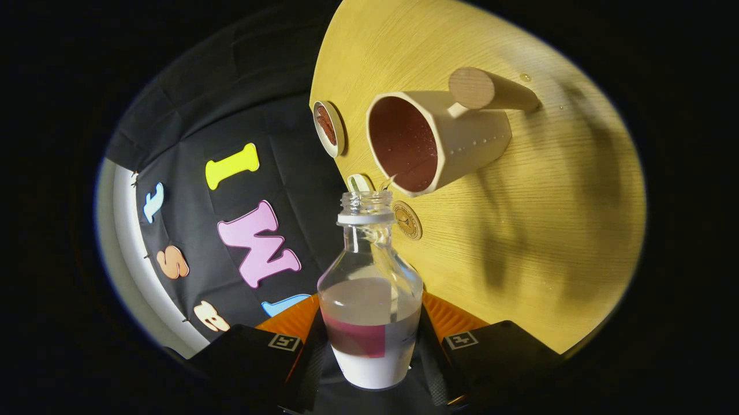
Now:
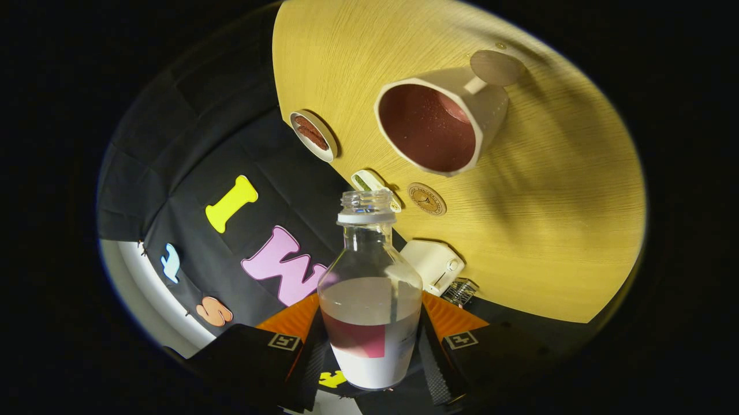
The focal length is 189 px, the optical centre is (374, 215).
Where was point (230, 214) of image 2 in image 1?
[227, 175]
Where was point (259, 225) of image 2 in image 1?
[249, 194]
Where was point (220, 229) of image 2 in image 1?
[212, 186]
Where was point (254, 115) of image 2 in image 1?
[286, 93]
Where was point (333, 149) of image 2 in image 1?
[340, 146]
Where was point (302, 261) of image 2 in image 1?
[275, 241]
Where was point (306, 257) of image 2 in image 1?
[280, 239]
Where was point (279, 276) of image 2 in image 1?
[248, 249]
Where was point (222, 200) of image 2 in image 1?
[225, 160]
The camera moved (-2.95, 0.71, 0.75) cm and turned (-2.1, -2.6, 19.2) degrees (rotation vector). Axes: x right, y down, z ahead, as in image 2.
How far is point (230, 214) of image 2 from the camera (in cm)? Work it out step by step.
Match in image 1: (227, 175)
Lens distortion: too large to triangulate
Estimated depth ≈ 67.0 cm
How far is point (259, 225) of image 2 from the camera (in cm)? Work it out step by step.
Match in image 1: (249, 194)
Lens distortion: too large to triangulate
Estimated depth ≈ 69.0 cm
